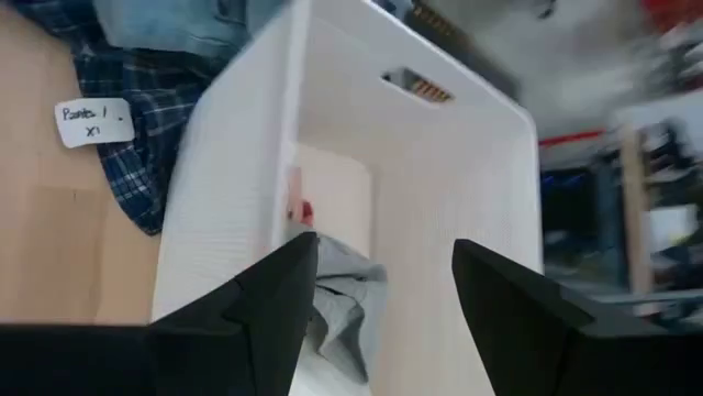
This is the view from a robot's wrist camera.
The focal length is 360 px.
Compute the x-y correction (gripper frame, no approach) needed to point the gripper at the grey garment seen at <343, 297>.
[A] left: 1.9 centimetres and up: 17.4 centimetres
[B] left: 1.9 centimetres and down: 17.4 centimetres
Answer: [B] left: 1.9 centimetres and down: 17.4 centimetres
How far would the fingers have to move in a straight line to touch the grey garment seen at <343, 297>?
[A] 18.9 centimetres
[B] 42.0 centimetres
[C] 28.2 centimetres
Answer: [C] 28.2 centimetres
